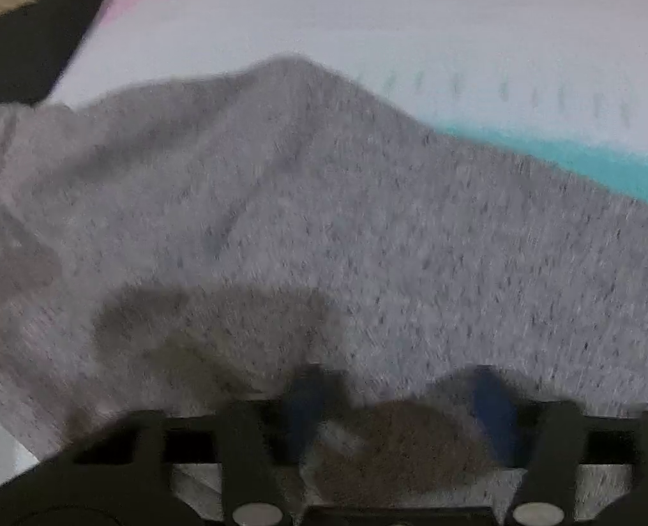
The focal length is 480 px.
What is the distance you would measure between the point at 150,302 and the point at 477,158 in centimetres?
14.6

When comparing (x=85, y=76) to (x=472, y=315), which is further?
(x=85, y=76)

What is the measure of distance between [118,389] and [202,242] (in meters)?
0.071

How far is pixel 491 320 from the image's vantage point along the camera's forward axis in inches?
5.98

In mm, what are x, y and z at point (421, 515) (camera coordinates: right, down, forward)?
(13, 36, 59)

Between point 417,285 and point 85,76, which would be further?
point 85,76

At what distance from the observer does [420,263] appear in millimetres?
169

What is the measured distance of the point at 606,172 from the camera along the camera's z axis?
7.88 inches

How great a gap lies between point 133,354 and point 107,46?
0.410m

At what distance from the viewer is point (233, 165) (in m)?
0.217

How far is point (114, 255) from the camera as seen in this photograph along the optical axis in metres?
0.206

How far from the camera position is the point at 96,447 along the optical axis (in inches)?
3.17

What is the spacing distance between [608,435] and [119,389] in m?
0.153

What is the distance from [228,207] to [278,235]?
0.031 m

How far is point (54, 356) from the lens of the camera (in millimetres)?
180

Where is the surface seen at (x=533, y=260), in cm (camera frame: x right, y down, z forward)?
(7.5, -0.1, 15.9)

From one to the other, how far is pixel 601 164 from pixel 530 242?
84 millimetres

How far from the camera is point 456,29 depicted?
28.9 centimetres

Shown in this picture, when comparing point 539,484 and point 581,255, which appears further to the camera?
point 581,255

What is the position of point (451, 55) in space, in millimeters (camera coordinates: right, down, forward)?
(76, -132, 271)

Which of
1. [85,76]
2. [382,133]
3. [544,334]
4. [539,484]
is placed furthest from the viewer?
[85,76]

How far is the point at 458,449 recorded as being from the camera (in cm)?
12.7

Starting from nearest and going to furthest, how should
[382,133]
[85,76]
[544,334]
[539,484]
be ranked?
1. [539,484]
2. [544,334]
3. [382,133]
4. [85,76]
